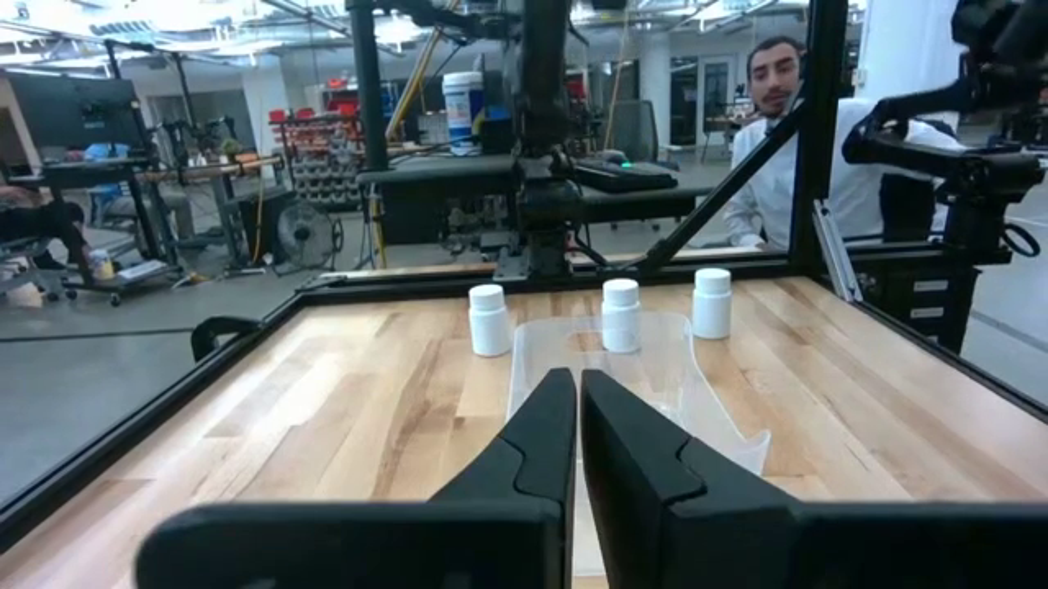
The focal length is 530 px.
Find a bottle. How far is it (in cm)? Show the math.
Pixel: (488, 313)
Edges: (485, 284), (494, 356)
Size in pixels = √((494 - 485)² + (356 - 284)²) = 73 px
Real size ≈ 7.8 cm
Depth = focal length × real size / size in pixels = 530 × 7.8 / 73 = 56.6 cm
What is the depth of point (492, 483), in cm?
6.2
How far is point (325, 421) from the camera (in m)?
0.475
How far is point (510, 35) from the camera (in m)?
0.670
